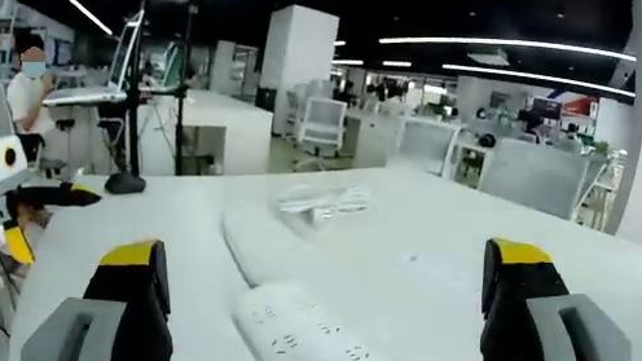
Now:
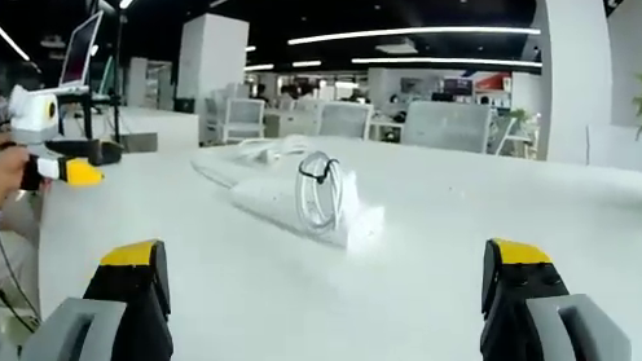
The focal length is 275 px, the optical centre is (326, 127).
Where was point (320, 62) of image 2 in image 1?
[410, 64]
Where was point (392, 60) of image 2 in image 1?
[483, 70]
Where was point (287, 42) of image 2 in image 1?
[378, 40]
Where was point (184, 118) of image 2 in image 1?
[258, 113]
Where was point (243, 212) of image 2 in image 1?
[244, 328]
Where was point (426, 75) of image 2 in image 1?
[516, 91]
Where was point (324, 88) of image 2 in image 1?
[412, 91]
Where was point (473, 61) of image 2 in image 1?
[564, 81]
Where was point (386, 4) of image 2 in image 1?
[481, 11]
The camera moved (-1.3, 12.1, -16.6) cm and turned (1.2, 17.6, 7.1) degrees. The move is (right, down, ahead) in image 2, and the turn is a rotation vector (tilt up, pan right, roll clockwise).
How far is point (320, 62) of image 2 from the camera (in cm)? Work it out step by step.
Match in image 1: (410, 64)
Lens distortion: small
With the camera's turn undone = (410, 64) rotated by (-1.2, -17.6, -7.1) degrees = (315, 68)
Parallax in y = 68 - 62 = 6 px, too small to triangulate
Depth: about 477.1 cm
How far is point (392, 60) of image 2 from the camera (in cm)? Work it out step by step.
Match in image 1: (483, 70)
Lens distortion: too large to triangulate
Depth: about 448.4 cm
